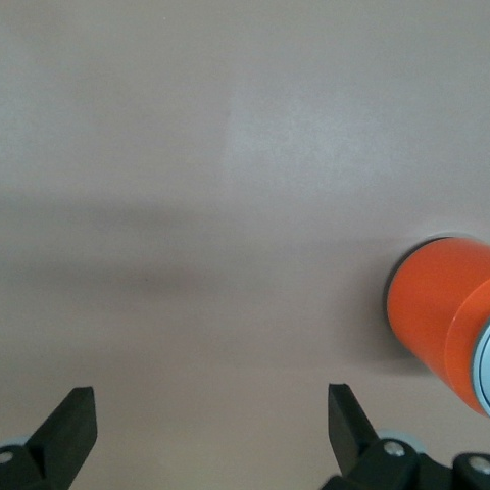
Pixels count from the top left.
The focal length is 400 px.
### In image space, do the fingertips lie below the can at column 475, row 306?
Yes.

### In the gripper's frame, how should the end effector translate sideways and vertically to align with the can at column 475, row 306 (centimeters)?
It's 25.0cm right and 2.7cm down.

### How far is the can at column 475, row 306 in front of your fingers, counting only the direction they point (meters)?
The can at column 475, row 306 is 0.224m ahead.

